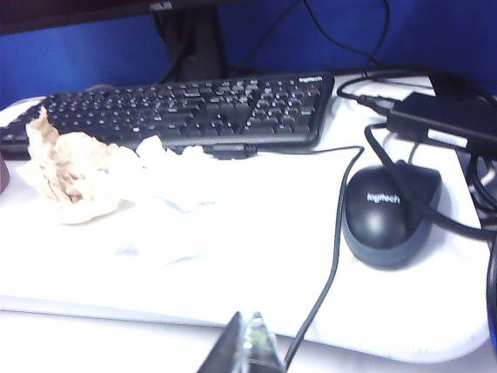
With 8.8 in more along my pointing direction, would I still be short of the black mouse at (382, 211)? No
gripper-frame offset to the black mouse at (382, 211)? 6.6 cm to the right, 6.9 cm down and 12.8 cm forward
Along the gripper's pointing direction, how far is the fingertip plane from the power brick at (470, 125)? 25.2 cm
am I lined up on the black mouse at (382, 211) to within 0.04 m No
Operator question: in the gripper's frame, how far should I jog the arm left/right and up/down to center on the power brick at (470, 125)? 16.5 cm to the right and 7.1 cm down
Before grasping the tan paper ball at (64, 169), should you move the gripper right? No
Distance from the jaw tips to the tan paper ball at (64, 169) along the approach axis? 22.9 cm
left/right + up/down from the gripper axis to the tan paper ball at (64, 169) 18.8 cm to the left and 10.6 cm down
